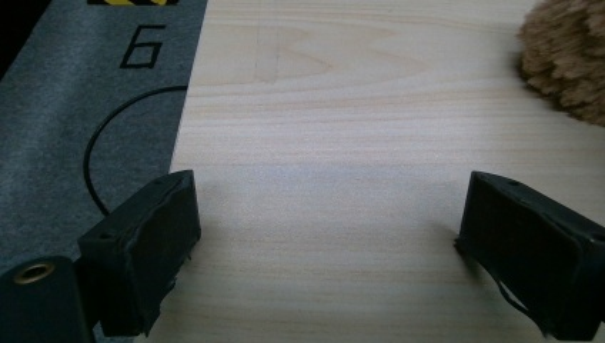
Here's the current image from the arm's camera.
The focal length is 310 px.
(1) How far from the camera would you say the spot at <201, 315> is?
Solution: ~0.094 meters
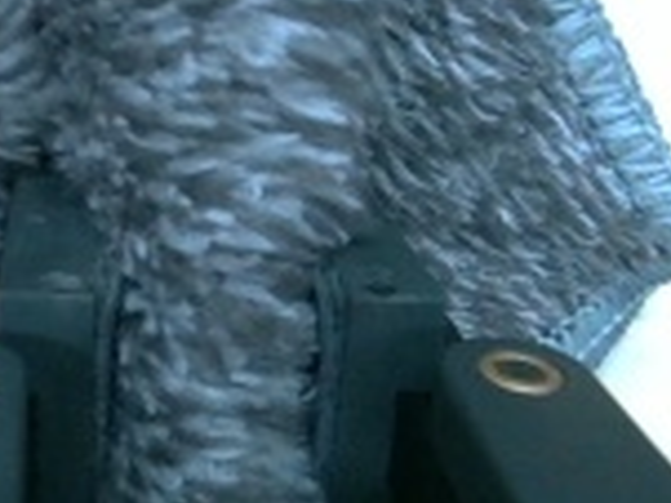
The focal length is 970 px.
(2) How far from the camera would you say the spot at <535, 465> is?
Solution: ~0.068 meters
